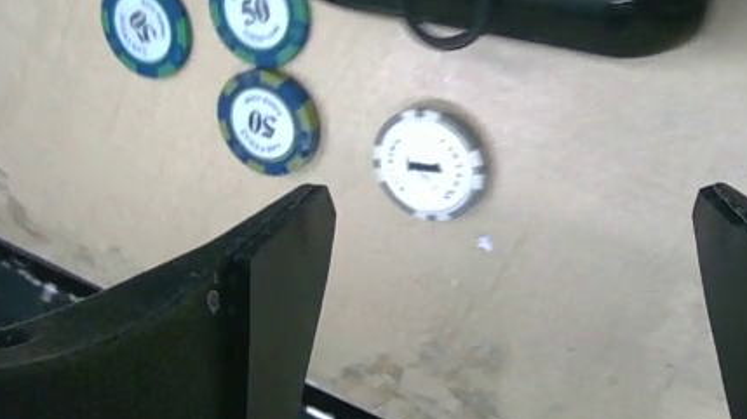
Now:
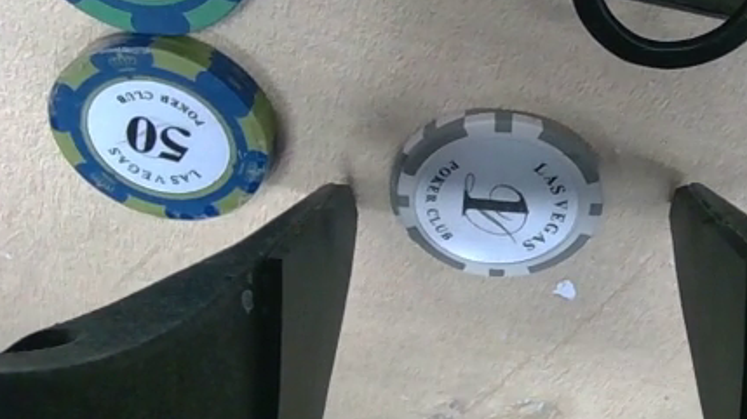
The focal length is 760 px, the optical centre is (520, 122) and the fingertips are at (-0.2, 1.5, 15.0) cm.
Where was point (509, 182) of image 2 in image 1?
[429, 151]
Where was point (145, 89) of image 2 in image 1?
[257, 94]
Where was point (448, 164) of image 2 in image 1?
[396, 138]
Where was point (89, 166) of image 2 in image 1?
[232, 141]
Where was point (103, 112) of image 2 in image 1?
[239, 108]
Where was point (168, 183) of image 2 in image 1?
[265, 151]
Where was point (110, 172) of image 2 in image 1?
[241, 145]
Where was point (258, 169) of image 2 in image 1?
[306, 142]
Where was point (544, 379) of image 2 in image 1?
[486, 324]
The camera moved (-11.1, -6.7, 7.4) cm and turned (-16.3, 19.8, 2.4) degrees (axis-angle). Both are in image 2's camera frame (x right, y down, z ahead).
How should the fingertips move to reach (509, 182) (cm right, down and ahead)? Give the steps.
Match in image 1: (429, 151)
Lens distortion: small
Corrected for the turn = (429, 151) rotated by (16.3, -19.8, -2.4) degrees = (126, -70)
Shift in x = 126 - 509 = -383 px
Pixels from centre = 126 - 520 = -394 px
Depth = (focal length * move right - pixels from centre * move ahead) / shift = (760 * (-11.1) - (-394) * 7.4) / (-383) = (-8436 - (-2915.6)) / (-383) = -5520.4 / (-383) = 14.4 cm
Right of the camera = (x - centre x) * depth / focal length = (509 - 520) * 14.4 / 760 = -0.2 cm
Down from the camera = (y - centre y) * depth / focal length = (182 - 122) * 14.4 / 760 = 1.1 cm
Offset = (right, down, depth) - fingertips = (-0.2, 1.1, 14.4) - (-0.2, 1.5, 15.0) = (0.0, -0.4, -0.6) cm
Would closing now pinch that exact spot? yes
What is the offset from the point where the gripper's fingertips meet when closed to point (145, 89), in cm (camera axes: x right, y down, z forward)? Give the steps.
Match in image 1: (257, 94)
Lens distortion: small
Corrected for the turn = (257, 94) rotated by (16.3, -19.8, -2.4) degrees = (-130, -144)
Shift in x = -130 - 145 = -275 px
Pixels from centre = -130 - 520 = -650 px
Depth = (focal length * move right - pixels from centre * move ahead) / shift = (760 * (-11.1) - (-650) * 7.4) / (-275) = (-8436 - (-4810)) / (-275) = -3626 / (-275) = 13.2 cm
Right of the camera = (x - centre x) * depth / focal length = (145 - 520) * 13.2 / 760 = -6.5 cm
Down from the camera = (y - centre y) * depth / focal length = (89 - 122) * 13.2 / 760 = -0.6 cm
Offset = (right, down, depth) - fingertips = (-6.5, -0.6, 13.2) - (-0.2, 1.5, 15.0) = (-6.3, -2.1, -1.8) cm
Would closing now pinch that exact spot? no
